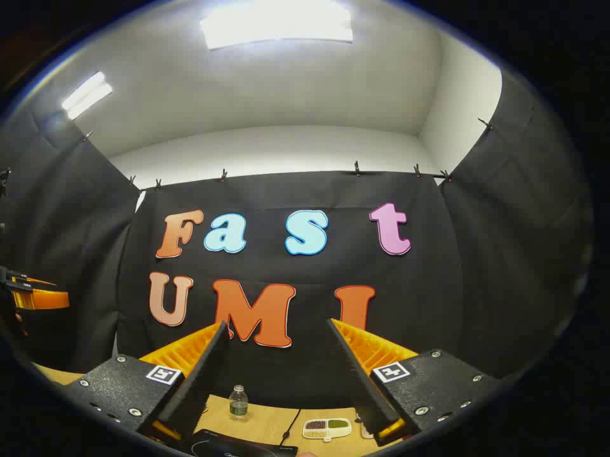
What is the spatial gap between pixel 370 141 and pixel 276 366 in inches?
103.79

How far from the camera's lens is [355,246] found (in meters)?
0.802

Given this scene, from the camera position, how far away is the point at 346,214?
0.882 metres

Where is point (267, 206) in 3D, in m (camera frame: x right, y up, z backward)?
(-0.179, 0.120, -0.955)

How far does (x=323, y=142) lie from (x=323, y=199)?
1646mm

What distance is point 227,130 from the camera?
7.820 feet

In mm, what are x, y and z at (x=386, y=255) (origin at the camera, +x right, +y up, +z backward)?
(331, -119, -766)

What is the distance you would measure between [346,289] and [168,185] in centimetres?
131.2

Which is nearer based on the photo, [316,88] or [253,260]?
[253,260]

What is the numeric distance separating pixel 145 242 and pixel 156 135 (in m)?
2.459

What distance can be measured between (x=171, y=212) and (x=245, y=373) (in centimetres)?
104.3

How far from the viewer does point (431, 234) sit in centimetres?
76.8

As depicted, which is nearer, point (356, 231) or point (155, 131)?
point (356, 231)

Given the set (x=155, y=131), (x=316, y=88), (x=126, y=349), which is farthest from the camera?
(x=155, y=131)

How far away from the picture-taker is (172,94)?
1.510m

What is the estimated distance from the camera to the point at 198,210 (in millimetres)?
984

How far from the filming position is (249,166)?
2054 millimetres

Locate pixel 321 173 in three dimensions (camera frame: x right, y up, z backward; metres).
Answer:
(0.095, 0.330, -1.045)

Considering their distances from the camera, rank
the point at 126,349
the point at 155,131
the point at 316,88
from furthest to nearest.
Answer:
the point at 155,131, the point at 316,88, the point at 126,349

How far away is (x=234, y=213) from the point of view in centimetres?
95.1

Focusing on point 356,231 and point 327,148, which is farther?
point 327,148

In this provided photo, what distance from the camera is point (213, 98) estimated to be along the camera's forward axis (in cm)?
177.6

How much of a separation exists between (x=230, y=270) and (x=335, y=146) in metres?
2.028
